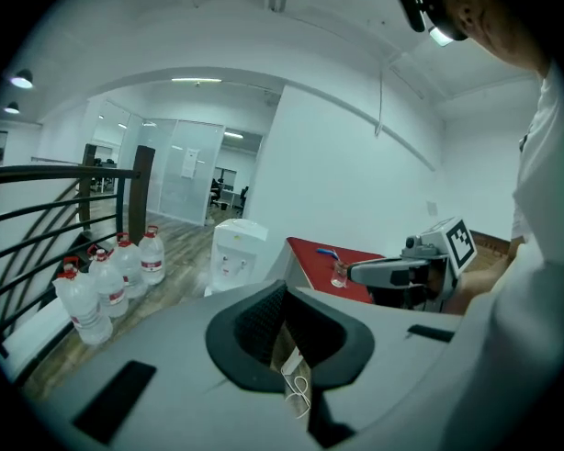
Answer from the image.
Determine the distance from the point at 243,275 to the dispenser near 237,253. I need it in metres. 0.16
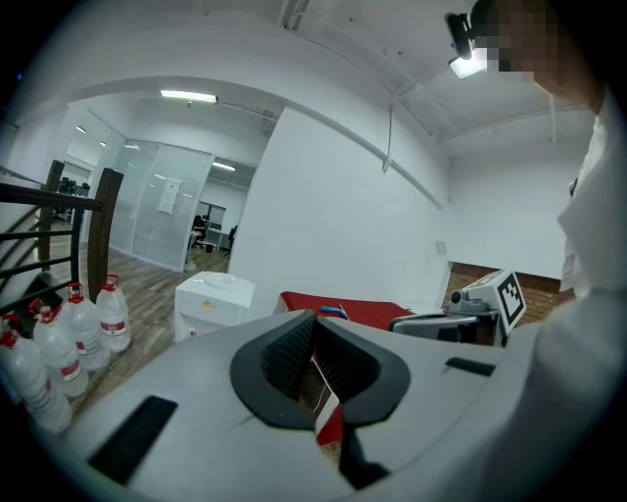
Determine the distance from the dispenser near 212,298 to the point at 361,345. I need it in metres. 0.58
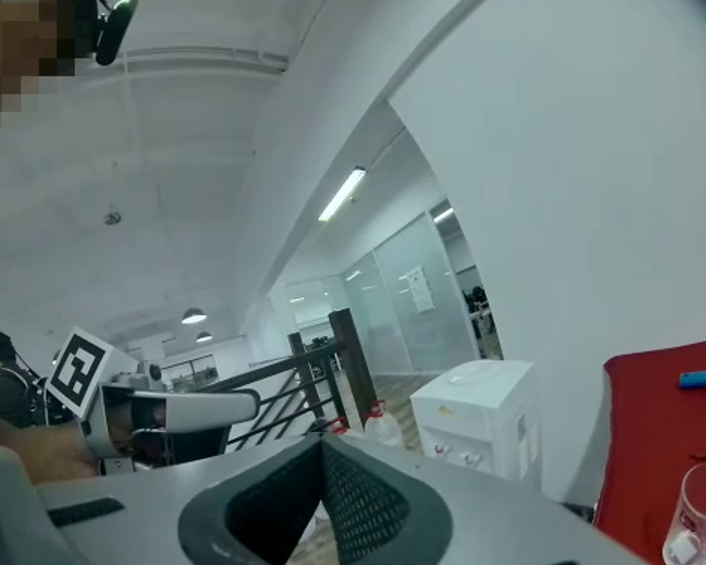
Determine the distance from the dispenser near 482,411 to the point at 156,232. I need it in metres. 4.39
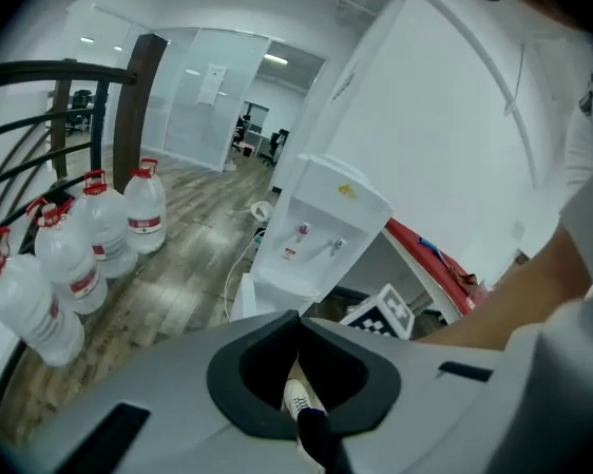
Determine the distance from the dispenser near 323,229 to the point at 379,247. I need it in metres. 0.76
